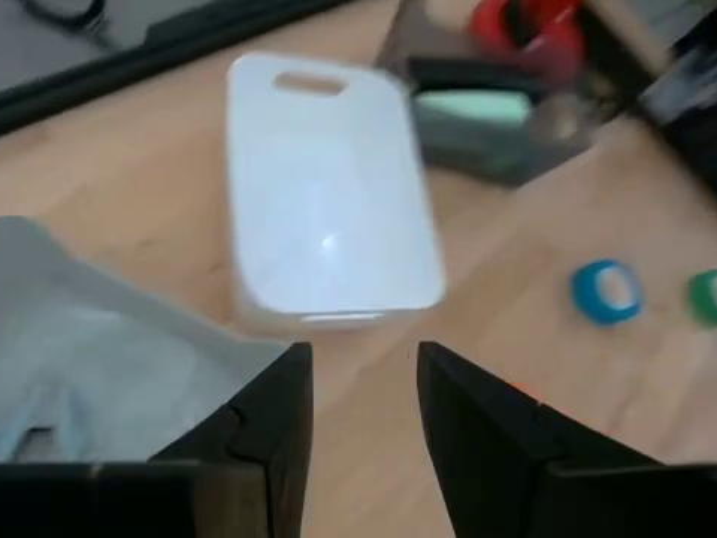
How far into the scene is point column 646, row 278, counting from the camera?
Options: 55.3 centimeters | 7.0 centimeters | 13.9 centimeters | 27.7 centimeters
Answer: 55.3 centimeters
Which one is closer to the lens, point column 9, row 413 or point column 371, row 296, in this image?
Options: point column 9, row 413 | point column 371, row 296
Answer: point column 9, row 413
depth from camera for point column 707, row 438
Options: 49.9 centimeters | 76.0 centimeters | 115.8 centimeters | 176.5 centimeters
Answer: 49.9 centimeters
